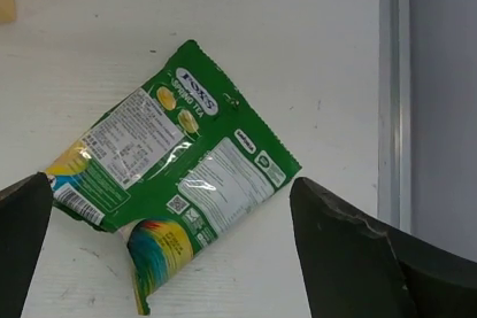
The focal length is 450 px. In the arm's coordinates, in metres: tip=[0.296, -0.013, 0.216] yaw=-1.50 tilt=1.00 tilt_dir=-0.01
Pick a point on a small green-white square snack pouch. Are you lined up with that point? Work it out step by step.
Small green-white square snack pouch: at (182, 159)
Going straight down, the gripper lands at: (150, 186)
Offset right in the image ≈ 0.024 m
Offset up in the image ≈ 0.020 m
Image right, in the arm's axes = (cos(yaw), sin(yaw)) = (cos(-1.50), sin(-1.50)) = (0.071, -0.997)
Image up, in the arm's axes = (-sin(yaw), cos(yaw)) = (0.997, 0.071)
Move = offset right × image right + offset up × image up = 0.024 × (0.071, -0.997) + 0.020 × (0.997, 0.071) = (0.022, -0.023) m
Goal = tip + move = (0.296, -0.013) + (0.022, -0.023) = (0.318, -0.036) m
Length of the move = √(0.022² + (-0.023)²) = 0.032 m
Lined up (within 0.02 m)? 0.032 ≥ 0.02, so no
